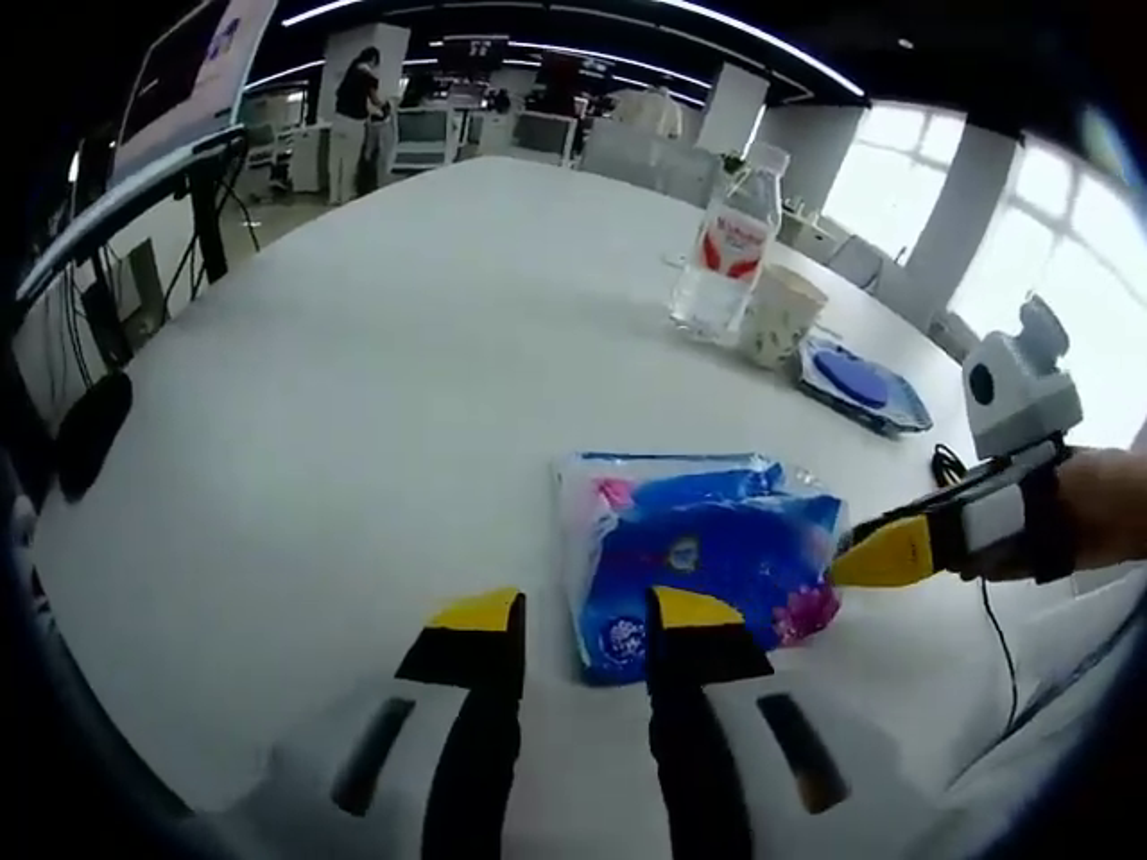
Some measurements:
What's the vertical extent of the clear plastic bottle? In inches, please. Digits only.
6.1
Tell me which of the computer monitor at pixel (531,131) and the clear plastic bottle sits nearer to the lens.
clear plastic bottle
